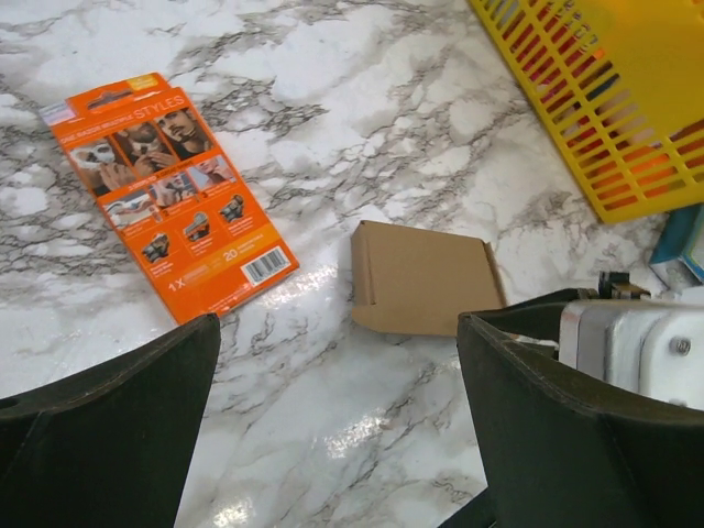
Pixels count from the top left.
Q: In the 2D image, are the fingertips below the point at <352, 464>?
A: No.
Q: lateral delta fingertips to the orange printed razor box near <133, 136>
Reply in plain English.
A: The left-right offset of the orange printed razor box near <133, 136> with respect to the end effector is 6.2 inches to the left.
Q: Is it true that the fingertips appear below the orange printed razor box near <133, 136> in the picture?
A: Yes.
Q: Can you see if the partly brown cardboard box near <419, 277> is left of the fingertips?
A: no
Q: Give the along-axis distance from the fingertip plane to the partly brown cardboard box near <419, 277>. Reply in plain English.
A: Looking down the gripper's axis, the fingertips are behind the partly brown cardboard box near <419, 277> by 5.9 inches.
